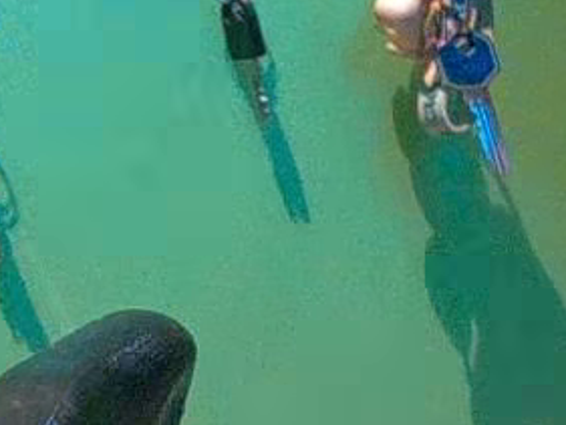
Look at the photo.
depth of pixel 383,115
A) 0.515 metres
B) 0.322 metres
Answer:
B)
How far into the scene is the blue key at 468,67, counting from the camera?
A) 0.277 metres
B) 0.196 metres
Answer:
A)
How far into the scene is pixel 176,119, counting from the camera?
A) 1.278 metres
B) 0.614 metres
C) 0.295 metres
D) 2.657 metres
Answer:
C)
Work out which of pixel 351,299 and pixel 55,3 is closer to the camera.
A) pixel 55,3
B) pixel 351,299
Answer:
A)
